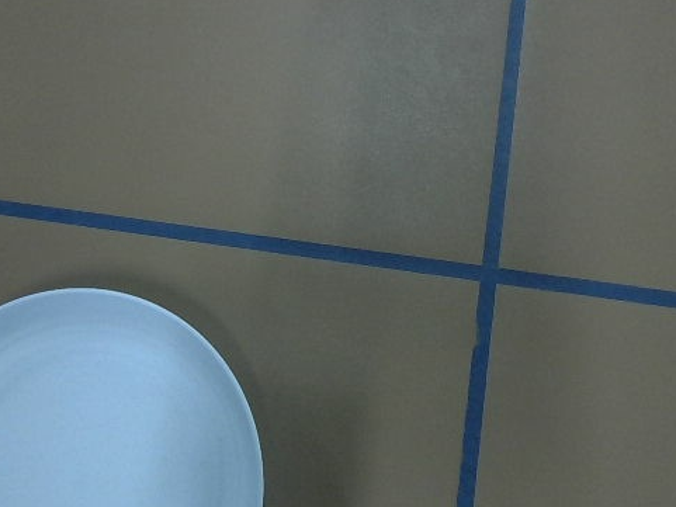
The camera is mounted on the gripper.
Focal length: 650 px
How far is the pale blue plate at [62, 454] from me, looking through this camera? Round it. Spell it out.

sixteen inches

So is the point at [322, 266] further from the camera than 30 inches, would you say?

no

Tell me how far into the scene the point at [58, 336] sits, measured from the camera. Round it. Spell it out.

sixteen inches

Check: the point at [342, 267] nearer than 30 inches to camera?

yes

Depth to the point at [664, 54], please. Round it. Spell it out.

seventeen inches

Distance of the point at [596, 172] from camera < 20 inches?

yes

